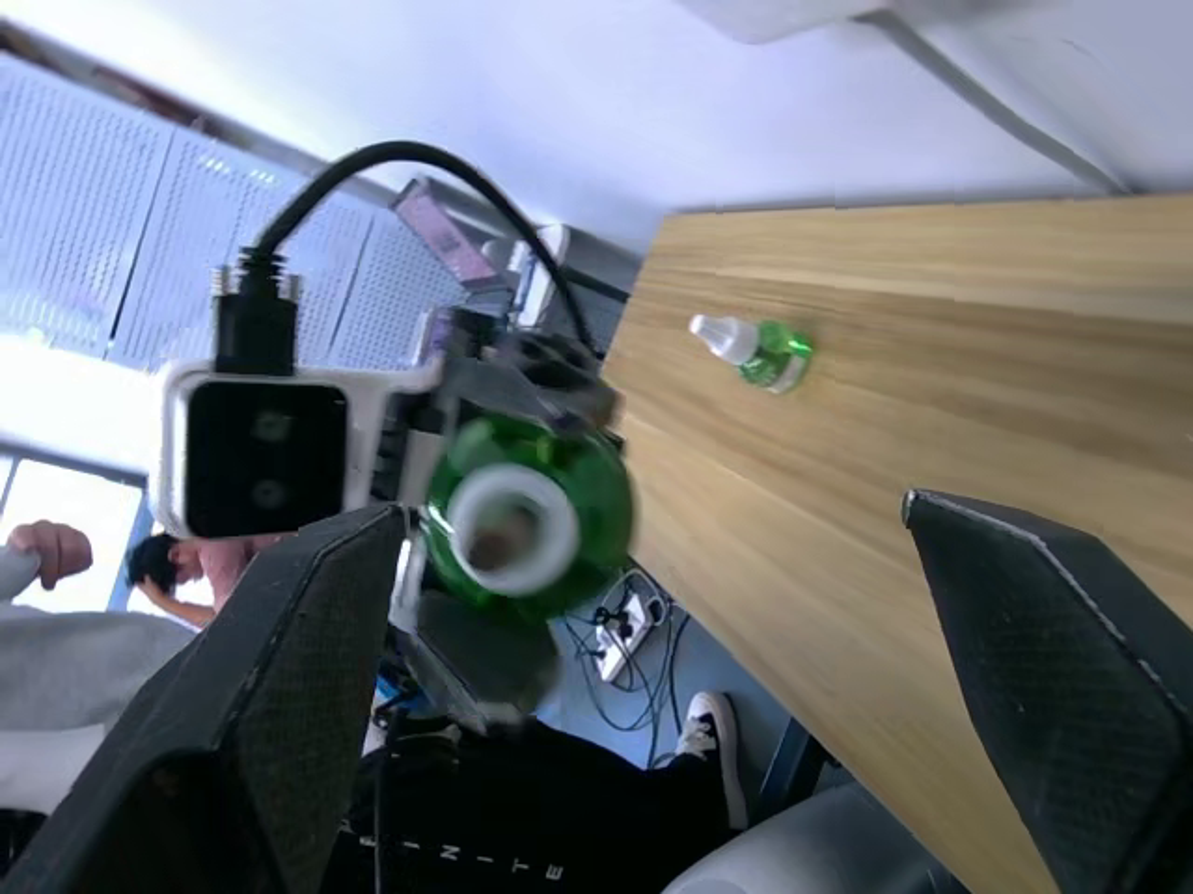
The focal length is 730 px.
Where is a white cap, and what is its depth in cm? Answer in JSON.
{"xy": [724, 338], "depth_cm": 47.0}
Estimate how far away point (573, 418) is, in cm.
13.7
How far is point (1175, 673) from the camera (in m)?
0.060
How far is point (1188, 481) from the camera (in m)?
0.286
